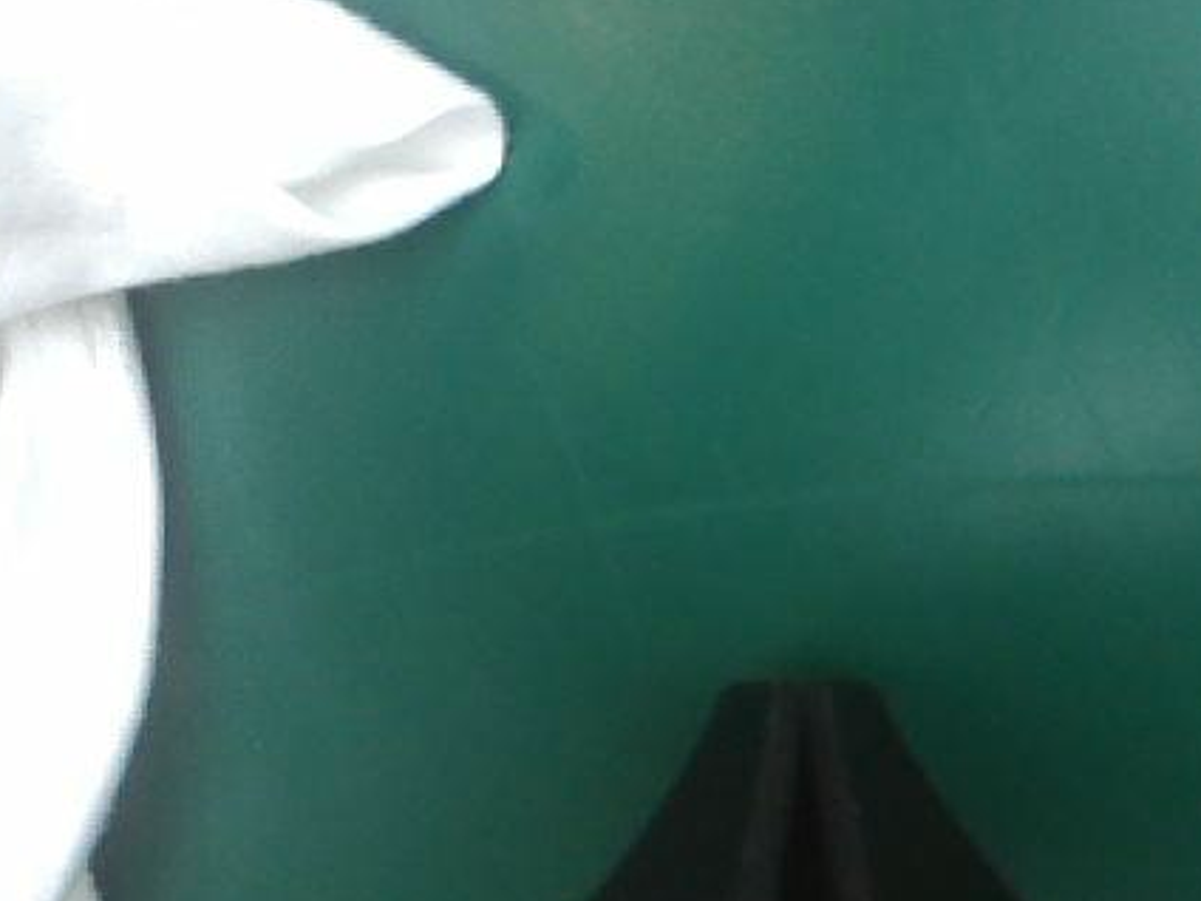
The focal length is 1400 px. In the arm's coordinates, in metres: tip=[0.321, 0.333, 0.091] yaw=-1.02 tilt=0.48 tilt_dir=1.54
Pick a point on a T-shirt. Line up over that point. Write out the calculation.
T-shirt: pixel (77, 171)
Where the gripper would land: (801, 782)
Offset right in the image ~ -0.068 m
Offset up in the image ~ 0.052 m
Image right, in the arm's axes = (cos(yaw), sin(yaw)) = (cos(-1.02), sin(-1.02)) = (0.523, -0.852)
Image up, in the arm's axes = (-sin(yaw), cos(yaw)) = (0.852, 0.523)
Move = offset right * image right + offset up * image up = -0.068 * (0.523, -0.852) + 0.052 * (0.852, 0.523) = (0.009, 0.085) m
Goal = tip + move = (0.321, 0.333) + (0.009, 0.085) = (0.330, 0.418) m
Distance to move = sqrt(0.009**2 + 0.085**2) = 0.085 m
Already lined up (within 0.02 m)? 0.085 >= 0.02, so no
